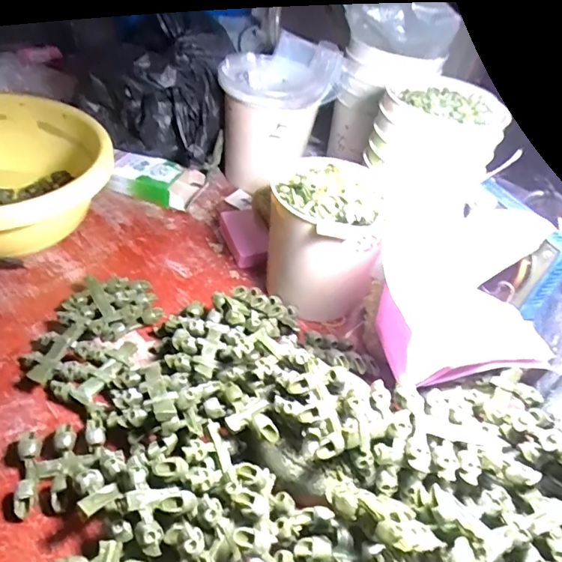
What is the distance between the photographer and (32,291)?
1.388 feet

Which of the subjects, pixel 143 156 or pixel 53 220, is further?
pixel 143 156

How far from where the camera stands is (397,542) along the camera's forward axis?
24.0cm

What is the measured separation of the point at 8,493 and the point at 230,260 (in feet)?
0.929

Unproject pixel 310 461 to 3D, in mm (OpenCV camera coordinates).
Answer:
(20, 120, 310)

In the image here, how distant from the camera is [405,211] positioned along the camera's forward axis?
452mm

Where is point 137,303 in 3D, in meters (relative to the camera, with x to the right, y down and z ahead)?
(-0.126, 0.020, 0.409)

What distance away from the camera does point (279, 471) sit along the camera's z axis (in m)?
0.312

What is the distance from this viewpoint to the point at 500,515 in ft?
1.005

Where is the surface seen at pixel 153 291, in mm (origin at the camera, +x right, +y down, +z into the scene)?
(-117, 10, 429)

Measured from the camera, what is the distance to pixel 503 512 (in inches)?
11.94

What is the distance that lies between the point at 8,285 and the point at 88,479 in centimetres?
22.3

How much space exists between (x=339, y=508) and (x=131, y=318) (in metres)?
0.229

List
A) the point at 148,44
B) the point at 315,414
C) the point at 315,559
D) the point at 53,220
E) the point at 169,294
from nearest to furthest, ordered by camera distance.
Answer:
the point at 315,559 < the point at 315,414 < the point at 53,220 < the point at 169,294 < the point at 148,44

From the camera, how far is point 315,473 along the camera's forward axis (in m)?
0.309

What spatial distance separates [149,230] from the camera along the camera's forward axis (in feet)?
1.697

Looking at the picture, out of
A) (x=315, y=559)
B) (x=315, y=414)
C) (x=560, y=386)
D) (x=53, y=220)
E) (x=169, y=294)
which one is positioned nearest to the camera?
(x=315, y=559)

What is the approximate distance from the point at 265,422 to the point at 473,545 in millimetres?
138

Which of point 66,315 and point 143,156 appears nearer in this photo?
point 66,315

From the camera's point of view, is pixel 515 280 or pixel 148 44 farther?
pixel 148 44

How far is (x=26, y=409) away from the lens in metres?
0.343

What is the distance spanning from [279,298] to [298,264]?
0.180ft

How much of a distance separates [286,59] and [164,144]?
0.629 feet
